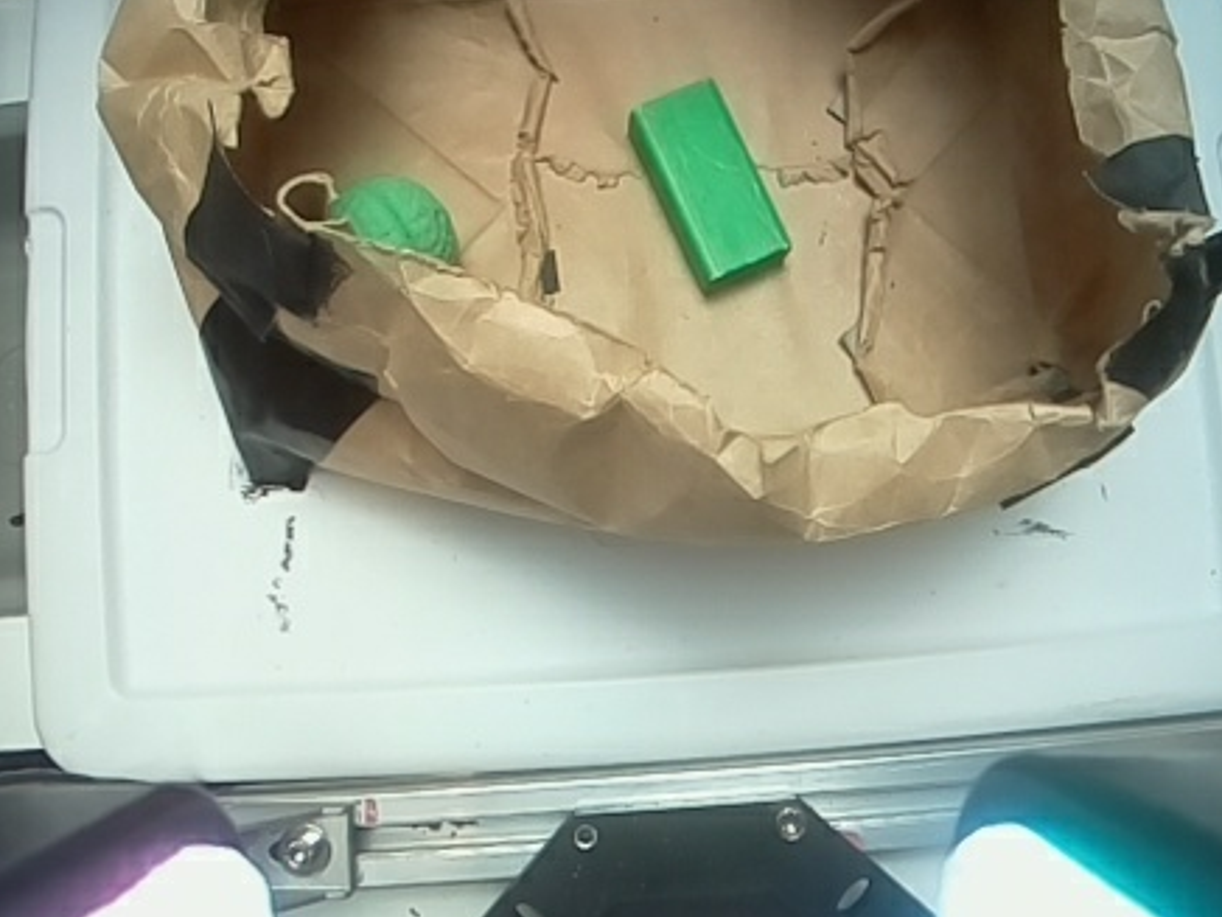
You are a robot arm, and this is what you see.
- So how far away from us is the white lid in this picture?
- 11.4 in
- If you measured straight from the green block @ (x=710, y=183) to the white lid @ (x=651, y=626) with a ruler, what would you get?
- 5.5 in
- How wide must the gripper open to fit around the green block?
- 1.3 in
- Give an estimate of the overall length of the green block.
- 2.6 in
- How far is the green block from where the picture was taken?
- 11.3 in
